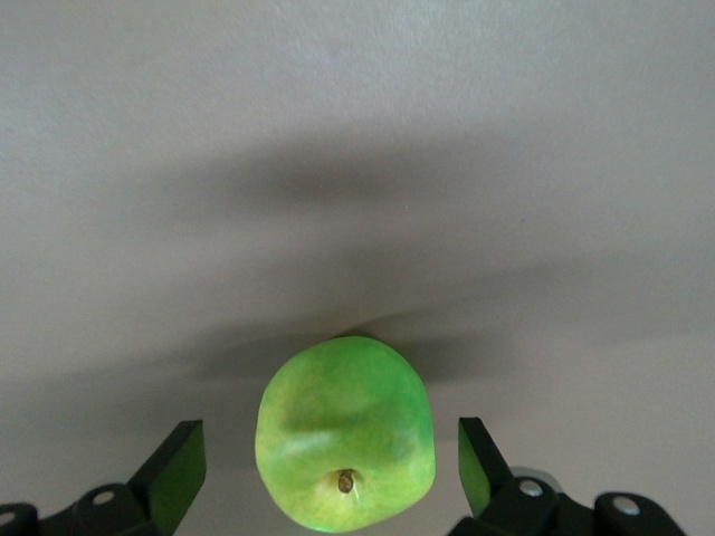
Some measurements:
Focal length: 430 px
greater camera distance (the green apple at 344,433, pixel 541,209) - Pixel 541,209.
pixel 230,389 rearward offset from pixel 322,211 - 3.9 cm.
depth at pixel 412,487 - 17.4 cm.
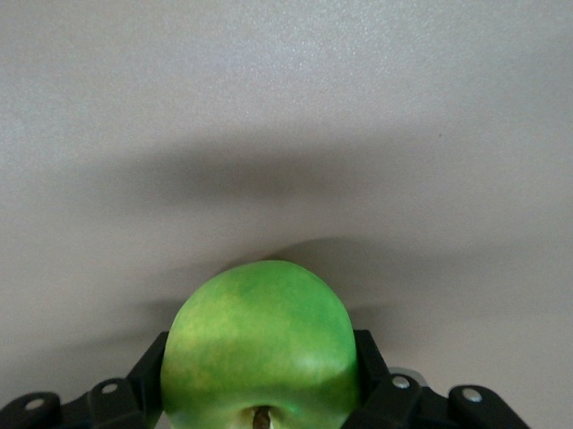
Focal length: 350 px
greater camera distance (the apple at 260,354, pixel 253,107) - Pixel 253,107.
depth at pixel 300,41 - 14.0 cm.
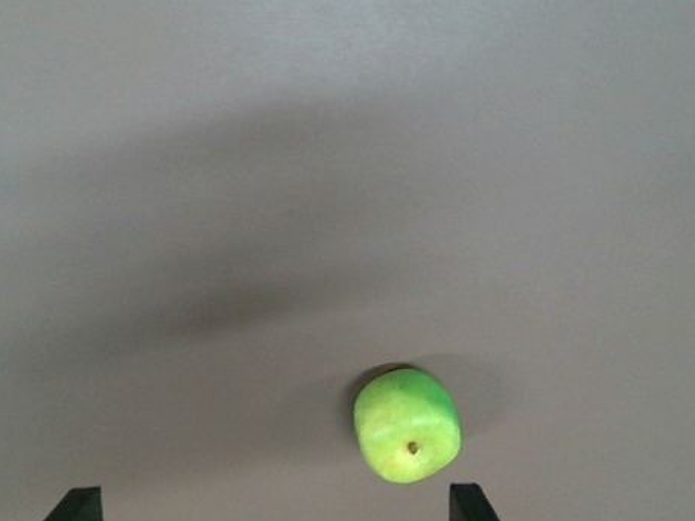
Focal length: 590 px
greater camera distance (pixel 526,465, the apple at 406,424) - Pixel 526,465.
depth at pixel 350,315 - 45.7 cm.
